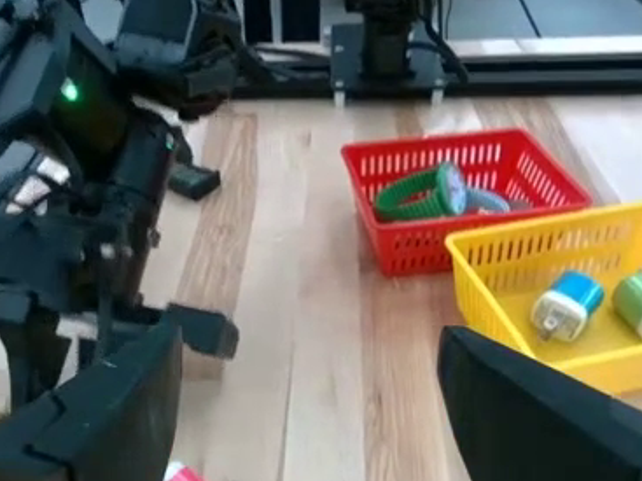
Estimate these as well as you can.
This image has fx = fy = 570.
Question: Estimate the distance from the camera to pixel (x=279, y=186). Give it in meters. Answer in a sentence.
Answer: Looking through the camera, pixel (x=279, y=186) is about 0.525 metres away.

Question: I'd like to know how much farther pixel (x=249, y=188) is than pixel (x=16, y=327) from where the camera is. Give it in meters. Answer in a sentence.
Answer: Along the optical axis, pixel (x=249, y=188) lies beyond pixel (x=16, y=327) by 0.262 metres.

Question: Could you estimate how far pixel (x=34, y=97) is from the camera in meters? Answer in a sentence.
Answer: Pixel (x=34, y=97) sits 0.240 metres from the camera.

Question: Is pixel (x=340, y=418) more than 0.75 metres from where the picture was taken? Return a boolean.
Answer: False

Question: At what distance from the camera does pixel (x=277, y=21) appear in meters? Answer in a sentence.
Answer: The camera sees pixel (x=277, y=21) at a depth of 1.100 metres.

